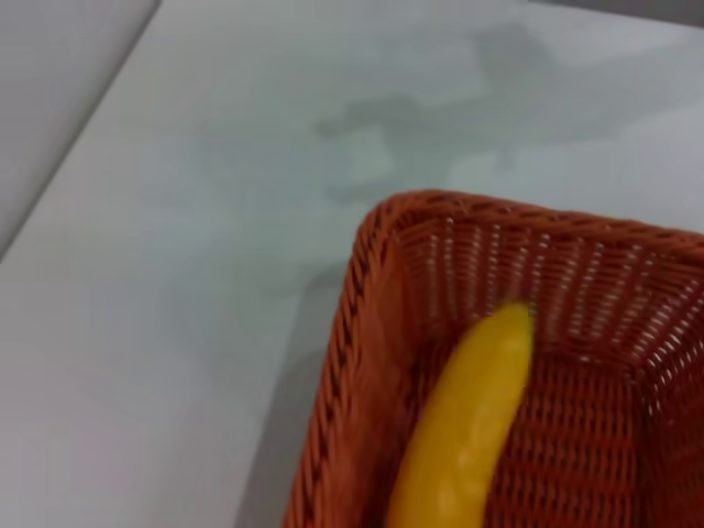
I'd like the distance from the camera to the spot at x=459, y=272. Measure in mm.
392 mm.
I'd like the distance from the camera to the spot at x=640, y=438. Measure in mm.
380 mm.
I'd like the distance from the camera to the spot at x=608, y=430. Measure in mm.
384 mm.
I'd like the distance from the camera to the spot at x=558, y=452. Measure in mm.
377 mm.
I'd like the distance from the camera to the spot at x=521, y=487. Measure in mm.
367 mm.
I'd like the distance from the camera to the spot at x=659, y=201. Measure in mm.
480 mm.
